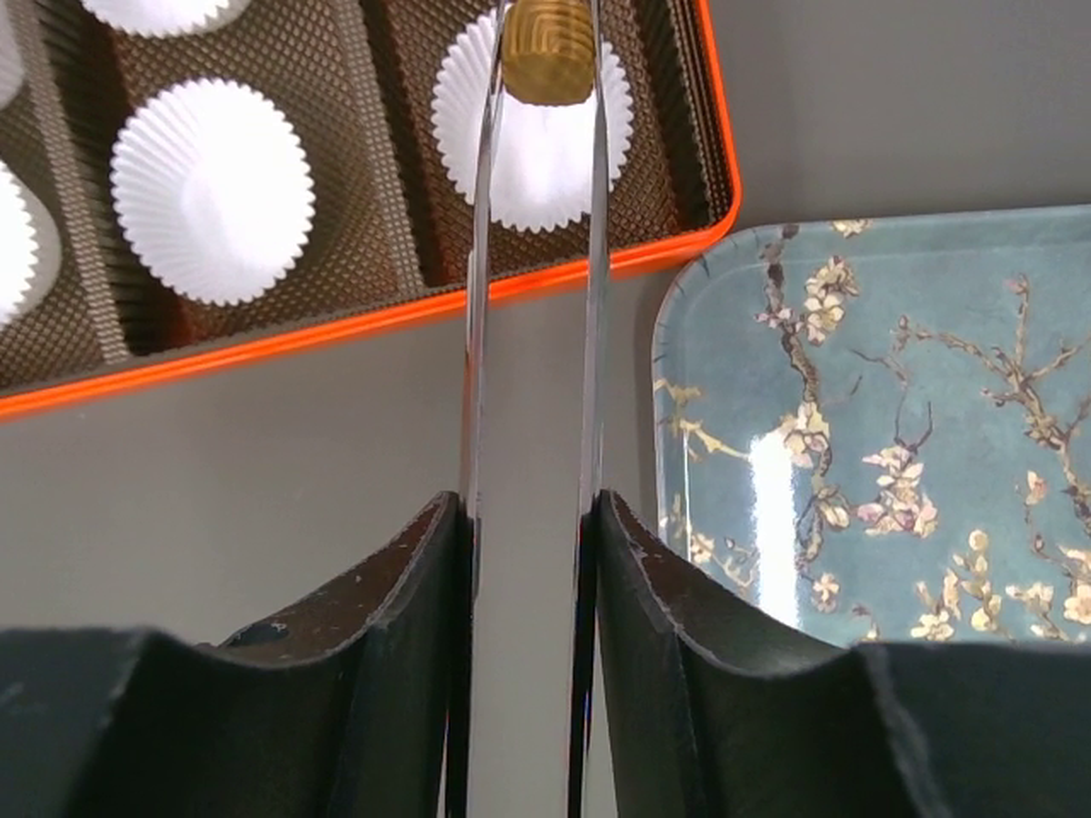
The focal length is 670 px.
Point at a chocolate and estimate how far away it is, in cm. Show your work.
Pixel: (546, 31)
Opposite edges: (502, 53), (594, 53)
Apparent span = 594 - 502 = 92 px
Physical span ≈ 2.2 cm
Distance = focal length × physical span / apparent span = 670 × 2.2 / 92 = 16.0 cm
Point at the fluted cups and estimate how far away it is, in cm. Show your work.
Pixel: (213, 167)
Opposite edges: (150, 100), (279, 281)
Apparent span = √((279 - 150)² + (281 - 100)²) = 222 px
Physical span ≈ 7.4 cm
Distance = focal length × physical span / apparent span = 670 × 7.4 / 222 = 22.3 cm
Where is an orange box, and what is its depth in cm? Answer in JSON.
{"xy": [343, 326], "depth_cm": 21.3}
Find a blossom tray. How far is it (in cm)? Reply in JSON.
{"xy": [929, 326], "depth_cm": 25.4}
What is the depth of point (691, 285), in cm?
24.9
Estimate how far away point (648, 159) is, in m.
0.246
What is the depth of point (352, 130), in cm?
24.8
